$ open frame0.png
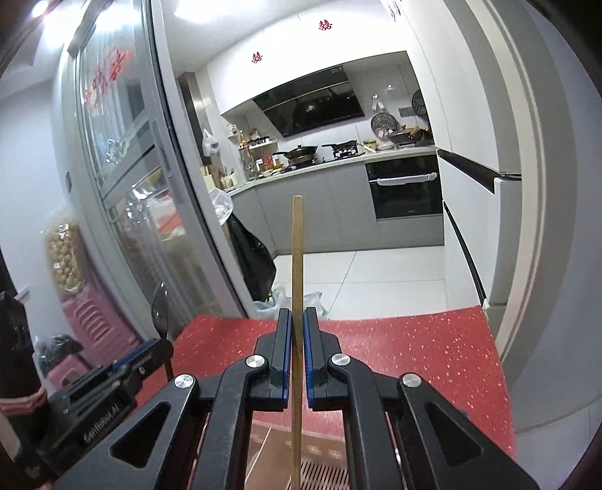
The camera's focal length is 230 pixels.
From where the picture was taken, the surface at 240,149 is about 218 cm away.
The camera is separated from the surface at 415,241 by 166 cm.
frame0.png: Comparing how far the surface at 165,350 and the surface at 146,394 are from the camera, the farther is the surface at 146,394.
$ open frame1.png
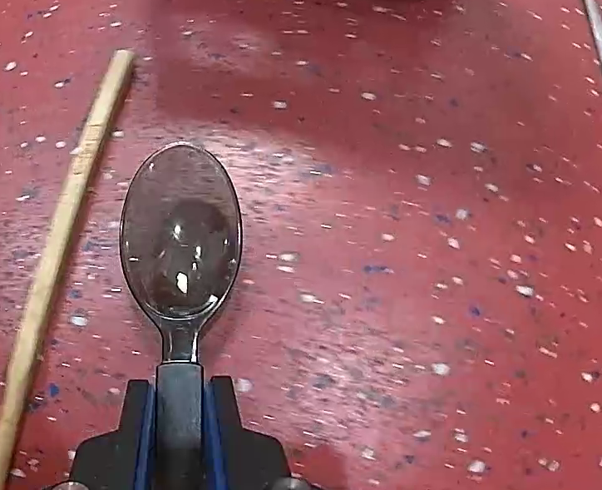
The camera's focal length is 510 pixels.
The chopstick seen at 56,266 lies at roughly 14 cm from the camera.
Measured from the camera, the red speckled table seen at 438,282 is 14 cm away.
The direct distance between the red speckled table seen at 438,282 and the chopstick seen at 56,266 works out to 11 cm.
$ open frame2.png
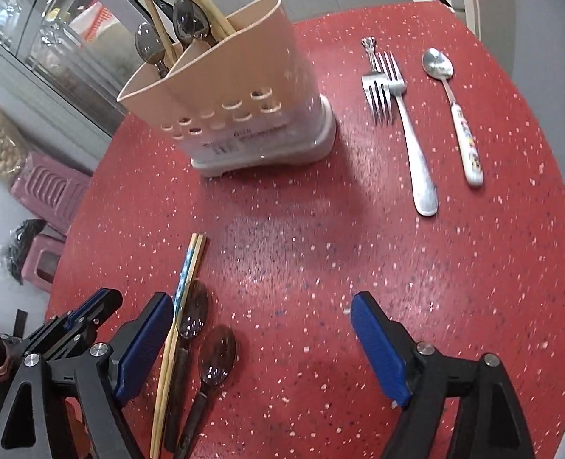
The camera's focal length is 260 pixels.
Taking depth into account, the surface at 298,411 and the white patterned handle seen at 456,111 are 26 cm apart.
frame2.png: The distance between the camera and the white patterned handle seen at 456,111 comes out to 17 cm.
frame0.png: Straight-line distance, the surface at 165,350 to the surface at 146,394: 42 cm.
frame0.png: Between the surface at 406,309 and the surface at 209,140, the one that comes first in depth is the surface at 406,309.
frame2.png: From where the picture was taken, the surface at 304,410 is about 14 cm away.
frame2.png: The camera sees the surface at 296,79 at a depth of 16 cm.
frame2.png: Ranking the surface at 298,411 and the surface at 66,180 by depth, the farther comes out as the surface at 66,180.
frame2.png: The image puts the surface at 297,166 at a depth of 23 cm.
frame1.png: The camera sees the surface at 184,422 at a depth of 10 cm.
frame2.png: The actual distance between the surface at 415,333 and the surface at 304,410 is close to 9 cm.
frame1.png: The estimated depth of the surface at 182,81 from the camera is 17 cm.
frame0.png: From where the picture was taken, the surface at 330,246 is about 205 cm away.
